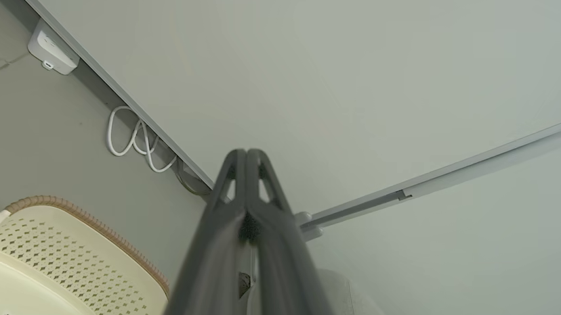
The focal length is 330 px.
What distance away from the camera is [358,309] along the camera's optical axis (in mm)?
663

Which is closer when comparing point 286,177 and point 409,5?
point 409,5

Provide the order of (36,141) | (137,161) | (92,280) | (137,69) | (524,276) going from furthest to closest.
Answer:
(524,276) → (137,161) → (137,69) → (36,141) → (92,280)

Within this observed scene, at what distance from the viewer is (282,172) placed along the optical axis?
85.0cm

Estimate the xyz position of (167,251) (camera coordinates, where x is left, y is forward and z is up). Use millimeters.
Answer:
(256, 741, -211)

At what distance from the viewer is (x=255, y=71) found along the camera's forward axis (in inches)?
26.33

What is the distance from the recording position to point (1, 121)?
0.51 m

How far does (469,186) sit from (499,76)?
12.26 inches

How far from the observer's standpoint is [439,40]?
63.6cm

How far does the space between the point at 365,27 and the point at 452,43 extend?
6.78 inches

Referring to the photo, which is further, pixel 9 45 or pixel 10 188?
pixel 9 45

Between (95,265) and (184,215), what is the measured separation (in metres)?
0.38

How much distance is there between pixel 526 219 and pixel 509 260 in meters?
0.20

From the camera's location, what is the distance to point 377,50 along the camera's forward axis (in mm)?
645

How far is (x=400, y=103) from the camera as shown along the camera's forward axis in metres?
0.72

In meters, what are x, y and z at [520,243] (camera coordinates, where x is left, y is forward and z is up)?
(-0.705, 1.026, -0.254)

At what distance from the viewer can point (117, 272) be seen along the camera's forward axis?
473mm

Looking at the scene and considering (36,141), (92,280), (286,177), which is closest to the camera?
(92,280)

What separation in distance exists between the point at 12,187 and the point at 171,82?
1.124 feet

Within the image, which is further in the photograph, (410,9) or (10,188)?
(410,9)

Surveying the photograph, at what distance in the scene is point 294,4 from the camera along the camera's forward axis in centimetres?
58.5

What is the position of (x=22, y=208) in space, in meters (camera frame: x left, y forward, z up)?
(0.290, 0.349, -0.058)

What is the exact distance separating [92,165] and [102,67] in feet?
0.68
